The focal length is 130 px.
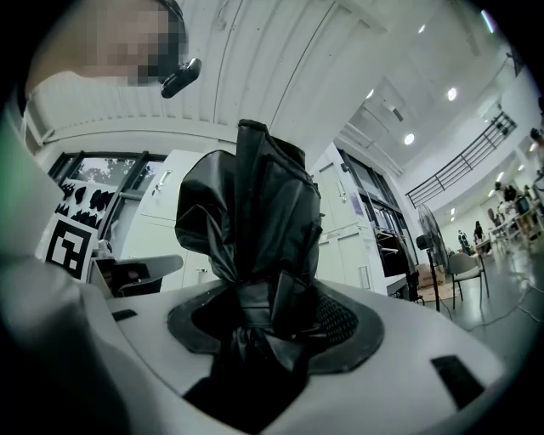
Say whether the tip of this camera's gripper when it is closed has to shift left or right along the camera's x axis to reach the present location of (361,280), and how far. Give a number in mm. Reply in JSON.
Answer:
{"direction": "right", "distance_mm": 364}

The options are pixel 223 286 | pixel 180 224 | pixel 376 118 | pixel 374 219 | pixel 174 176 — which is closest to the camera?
pixel 223 286

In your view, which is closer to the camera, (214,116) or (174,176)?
(174,176)

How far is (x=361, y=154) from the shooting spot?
3.64 m

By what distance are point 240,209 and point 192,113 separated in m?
1.98

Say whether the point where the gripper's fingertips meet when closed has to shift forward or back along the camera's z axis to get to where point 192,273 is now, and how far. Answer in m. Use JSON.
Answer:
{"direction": "forward", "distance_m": 0.291}

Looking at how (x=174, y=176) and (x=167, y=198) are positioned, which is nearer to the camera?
(x=167, y=198)

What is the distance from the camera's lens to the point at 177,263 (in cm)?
16.2

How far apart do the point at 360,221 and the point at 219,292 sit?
2.10 meters

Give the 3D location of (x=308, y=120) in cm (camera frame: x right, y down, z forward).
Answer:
(43.8, -121.4, 137.8)

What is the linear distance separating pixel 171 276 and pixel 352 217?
78.6 cm

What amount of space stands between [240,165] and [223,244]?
0.181 feet

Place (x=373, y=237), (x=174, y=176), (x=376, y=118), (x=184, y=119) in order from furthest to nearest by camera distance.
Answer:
(x=376, y=118)
(x=373, y=237)
(x=184, y=119)
(x=174, y=176)

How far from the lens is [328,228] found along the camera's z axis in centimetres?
61.8

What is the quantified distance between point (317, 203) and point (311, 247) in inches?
1.41

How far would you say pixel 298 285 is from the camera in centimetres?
8.7

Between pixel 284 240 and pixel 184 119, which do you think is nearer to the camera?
pixel 284 240

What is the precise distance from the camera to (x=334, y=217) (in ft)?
2.01

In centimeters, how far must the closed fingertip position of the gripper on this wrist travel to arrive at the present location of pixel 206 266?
42.7

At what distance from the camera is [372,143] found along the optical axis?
138.07 inches

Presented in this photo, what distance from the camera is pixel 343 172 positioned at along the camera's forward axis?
2.20 metres

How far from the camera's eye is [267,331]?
0.08 metres

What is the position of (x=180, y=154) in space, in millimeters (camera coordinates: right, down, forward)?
(-546, -362, 613)

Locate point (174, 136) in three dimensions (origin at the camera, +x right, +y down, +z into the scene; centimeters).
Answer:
(-122.1, -98.0, 119.6)

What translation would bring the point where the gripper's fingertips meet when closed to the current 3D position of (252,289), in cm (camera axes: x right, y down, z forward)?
(-0.8, -0.1, -2.3)

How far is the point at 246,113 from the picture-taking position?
1308mm

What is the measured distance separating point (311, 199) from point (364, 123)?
5.03m
